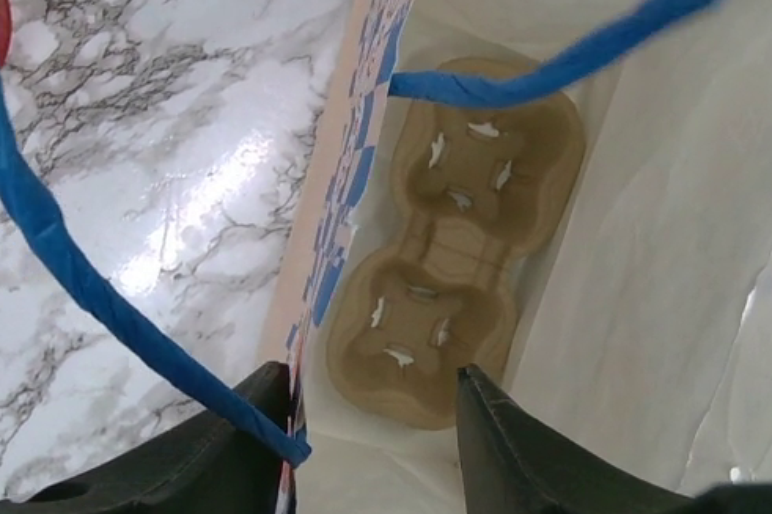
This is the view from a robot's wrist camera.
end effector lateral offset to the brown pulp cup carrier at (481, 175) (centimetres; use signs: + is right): +5.8
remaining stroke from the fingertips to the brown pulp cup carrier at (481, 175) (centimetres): 21.7
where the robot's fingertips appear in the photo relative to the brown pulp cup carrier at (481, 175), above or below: below
